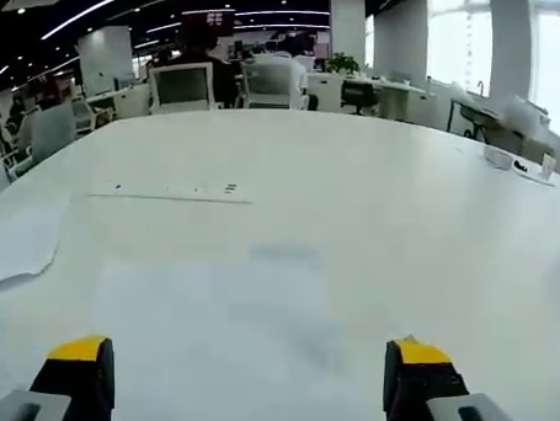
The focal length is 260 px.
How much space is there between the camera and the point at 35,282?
0.624ft

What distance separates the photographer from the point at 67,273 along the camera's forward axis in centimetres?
20.9

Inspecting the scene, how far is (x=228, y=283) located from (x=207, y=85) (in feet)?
5.698

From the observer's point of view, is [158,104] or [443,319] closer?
[443,319]

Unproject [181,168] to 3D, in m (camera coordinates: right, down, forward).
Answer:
(-0.172, -0.077, 0.430)

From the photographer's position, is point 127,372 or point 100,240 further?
point 100,240

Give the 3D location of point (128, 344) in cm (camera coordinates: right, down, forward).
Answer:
(-11.6, 10.4, 15.7)

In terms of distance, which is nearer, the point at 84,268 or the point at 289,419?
the point at 289,419

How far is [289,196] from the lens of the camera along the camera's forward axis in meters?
0.346

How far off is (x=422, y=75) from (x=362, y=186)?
4391 mm

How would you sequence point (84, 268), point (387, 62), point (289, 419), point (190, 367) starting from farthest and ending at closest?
point (387, 62), point (84, 268), point (190, 367), point (289, 419)

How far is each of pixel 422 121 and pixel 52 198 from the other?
3283 millimetres

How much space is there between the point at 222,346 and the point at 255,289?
6.0cm

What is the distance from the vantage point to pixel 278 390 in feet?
0.458

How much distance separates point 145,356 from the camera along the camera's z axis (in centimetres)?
15.1

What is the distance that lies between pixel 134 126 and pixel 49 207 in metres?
0.521

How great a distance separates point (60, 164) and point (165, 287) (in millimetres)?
617

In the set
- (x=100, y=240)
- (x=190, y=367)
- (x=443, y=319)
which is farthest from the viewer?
(x=100, y=240)

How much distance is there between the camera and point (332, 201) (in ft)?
1.110

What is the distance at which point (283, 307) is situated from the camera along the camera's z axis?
20.0 cm

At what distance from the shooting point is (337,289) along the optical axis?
0.708ft

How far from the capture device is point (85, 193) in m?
0.364

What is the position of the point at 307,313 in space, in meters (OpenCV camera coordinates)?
(0.023, 0.081, 0.195)
